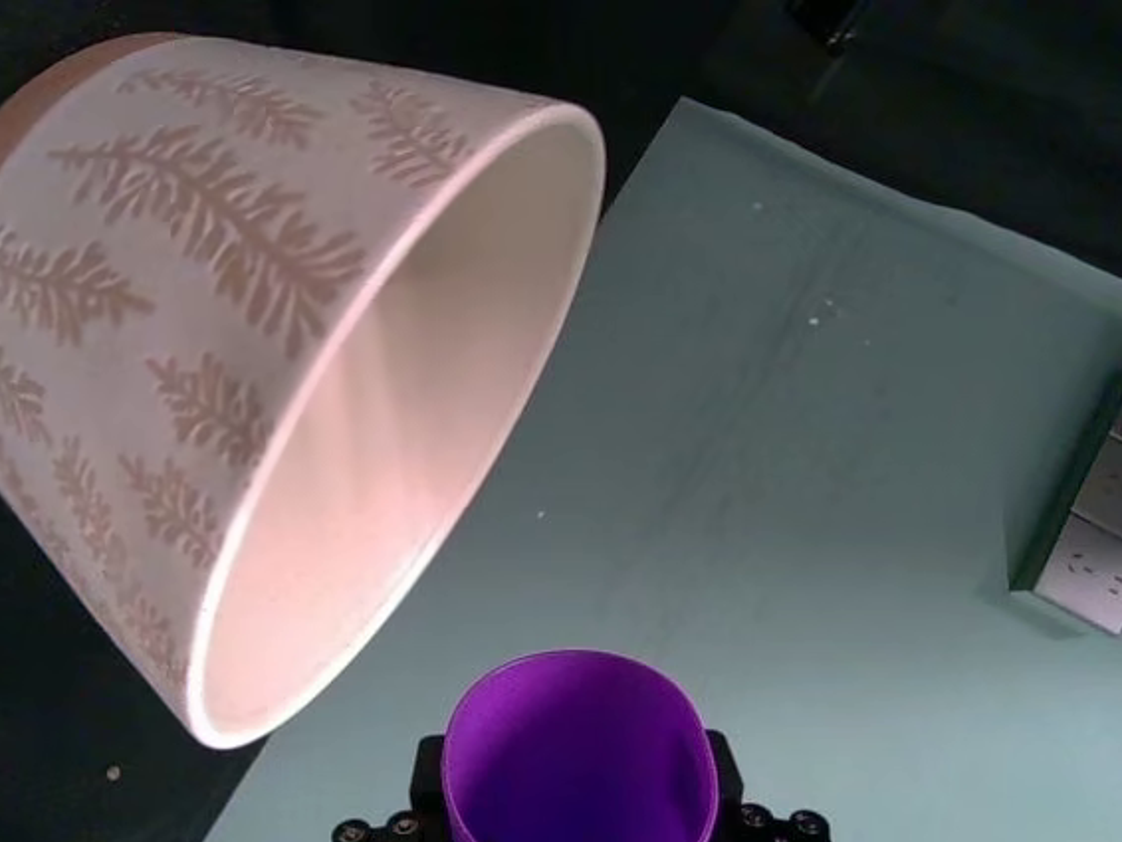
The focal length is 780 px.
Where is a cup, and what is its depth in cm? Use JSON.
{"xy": [244, 292], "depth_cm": 9.5}
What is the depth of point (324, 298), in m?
0.091
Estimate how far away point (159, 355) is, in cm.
9.7
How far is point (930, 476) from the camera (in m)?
0.788
